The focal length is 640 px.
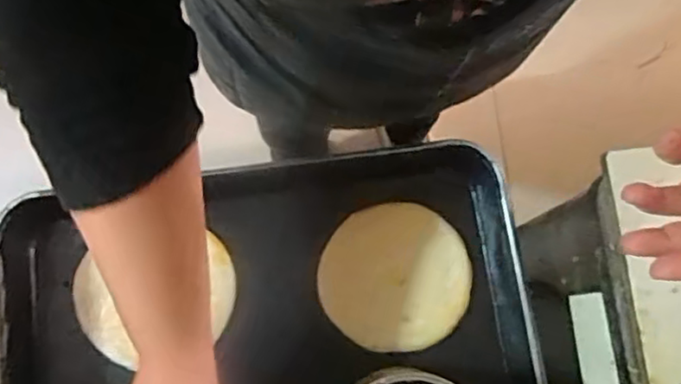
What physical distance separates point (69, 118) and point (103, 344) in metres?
0.255

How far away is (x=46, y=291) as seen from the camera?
1.704ft

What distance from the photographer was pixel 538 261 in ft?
1.710

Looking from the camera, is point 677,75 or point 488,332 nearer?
point 488,332

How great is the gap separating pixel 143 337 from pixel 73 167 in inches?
4.32

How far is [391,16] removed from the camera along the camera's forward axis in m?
0.350

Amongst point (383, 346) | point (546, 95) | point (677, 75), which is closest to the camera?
point (383, 346)

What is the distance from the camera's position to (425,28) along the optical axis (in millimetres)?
355

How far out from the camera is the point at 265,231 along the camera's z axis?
526 mm

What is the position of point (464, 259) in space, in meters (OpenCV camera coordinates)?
(0.100, 0.055, 0.522)

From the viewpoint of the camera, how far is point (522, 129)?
59.95 inches

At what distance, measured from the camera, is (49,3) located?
288mm

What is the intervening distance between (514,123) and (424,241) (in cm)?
109.3

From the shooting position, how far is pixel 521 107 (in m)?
1.531

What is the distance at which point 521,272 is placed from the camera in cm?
48.7

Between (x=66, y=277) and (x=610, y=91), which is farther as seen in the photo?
(x=610, y=91)

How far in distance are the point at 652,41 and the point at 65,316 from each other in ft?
4.331

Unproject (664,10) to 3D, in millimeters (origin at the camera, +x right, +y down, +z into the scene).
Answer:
(697, -390, 1389)

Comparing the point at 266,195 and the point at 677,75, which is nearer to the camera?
the point at 266,195

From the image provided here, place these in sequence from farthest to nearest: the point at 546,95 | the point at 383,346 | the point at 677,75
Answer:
the point at 546,95, the point at 677,75, the point at 383,346

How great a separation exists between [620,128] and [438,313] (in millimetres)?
1059

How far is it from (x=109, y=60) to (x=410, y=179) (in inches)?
10.73

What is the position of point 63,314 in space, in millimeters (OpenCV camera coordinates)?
(-223, 98, 518)
